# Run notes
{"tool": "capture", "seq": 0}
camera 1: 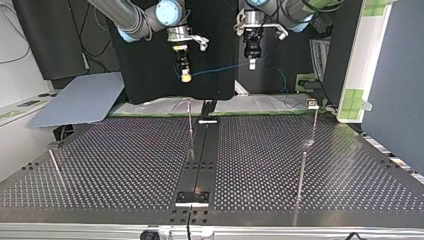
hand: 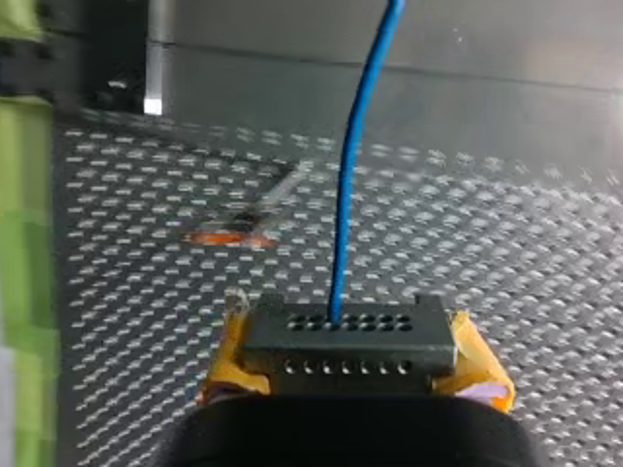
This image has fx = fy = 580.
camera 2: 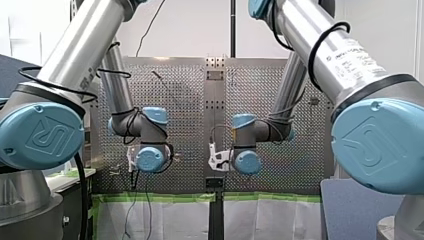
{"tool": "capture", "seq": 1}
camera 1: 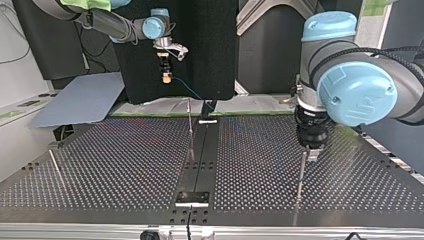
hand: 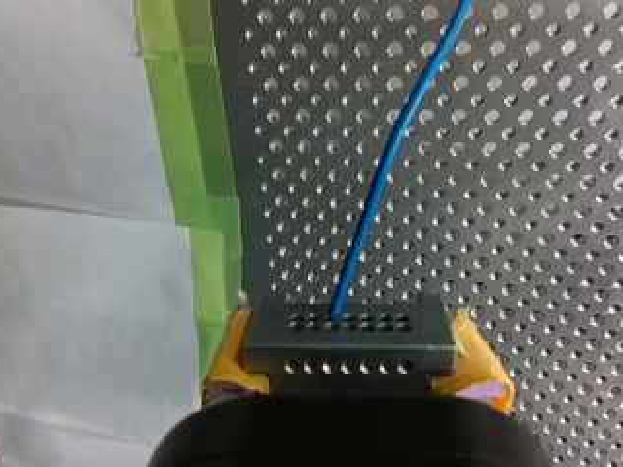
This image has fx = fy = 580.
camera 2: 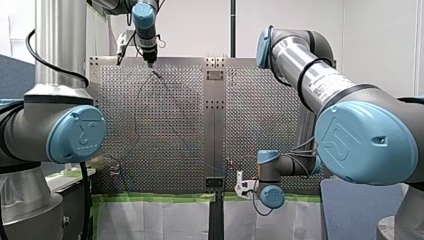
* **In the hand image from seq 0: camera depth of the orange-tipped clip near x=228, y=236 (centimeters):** 28.2
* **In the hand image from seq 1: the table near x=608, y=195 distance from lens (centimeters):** 36.1
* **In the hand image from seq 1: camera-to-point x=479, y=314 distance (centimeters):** 41.6
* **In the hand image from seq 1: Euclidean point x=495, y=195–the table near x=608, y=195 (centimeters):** 6.8
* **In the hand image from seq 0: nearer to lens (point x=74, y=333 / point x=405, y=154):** point x=405, y=154
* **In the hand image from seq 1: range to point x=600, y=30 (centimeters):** 32.5
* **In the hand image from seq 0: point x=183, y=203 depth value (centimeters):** 45.6
